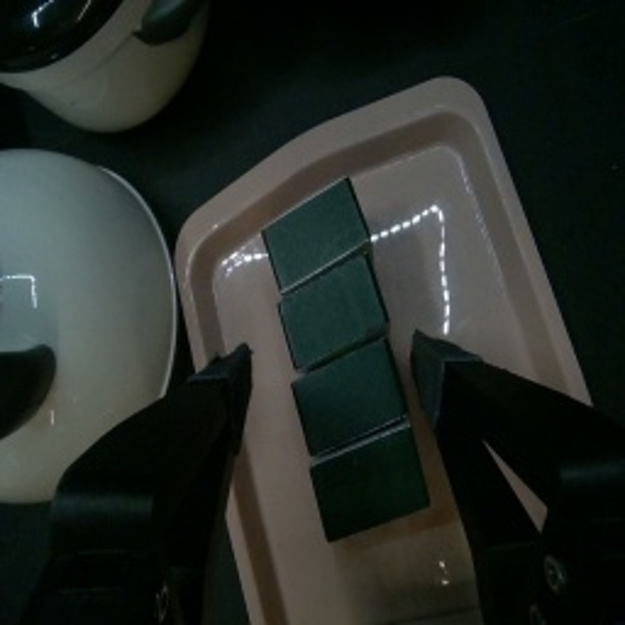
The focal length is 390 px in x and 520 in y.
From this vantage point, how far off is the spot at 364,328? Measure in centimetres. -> 13.1 centimeters
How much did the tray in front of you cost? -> I can't tell the tray's price from a photo.
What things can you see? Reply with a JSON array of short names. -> ["pink tray", "four dark green blocks", "round white lid with dark handle", "white pot-like container with dark top", "black gripper fingers"]
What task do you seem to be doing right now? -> I seem to be either picking up or placing dark green blocks in a row on a tray.
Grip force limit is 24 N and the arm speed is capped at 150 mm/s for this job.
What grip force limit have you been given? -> 24 N
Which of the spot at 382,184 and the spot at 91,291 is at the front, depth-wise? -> the spot at 91,291
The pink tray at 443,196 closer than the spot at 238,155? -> yes
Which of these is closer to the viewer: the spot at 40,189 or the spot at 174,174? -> the spot at 40,189
